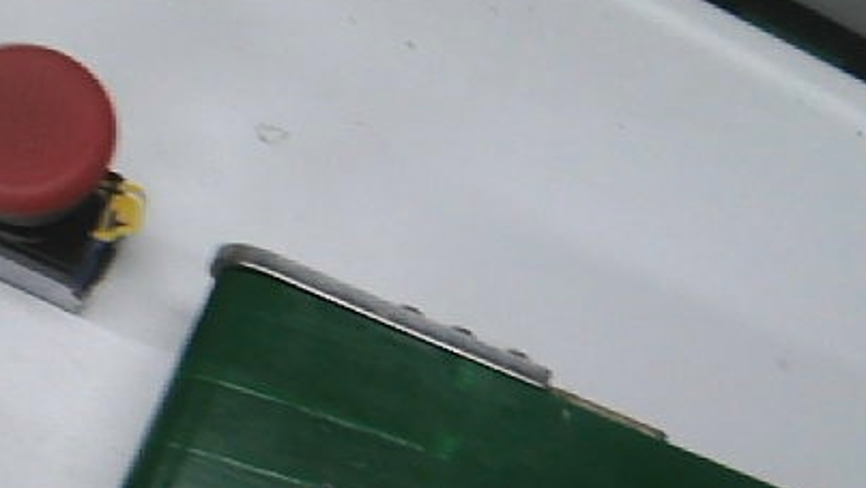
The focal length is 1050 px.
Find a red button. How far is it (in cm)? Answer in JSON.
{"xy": [18, 130], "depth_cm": 21.7}
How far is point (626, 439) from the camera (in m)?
0.244
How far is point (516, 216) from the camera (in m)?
0.330
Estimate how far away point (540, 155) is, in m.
0.338
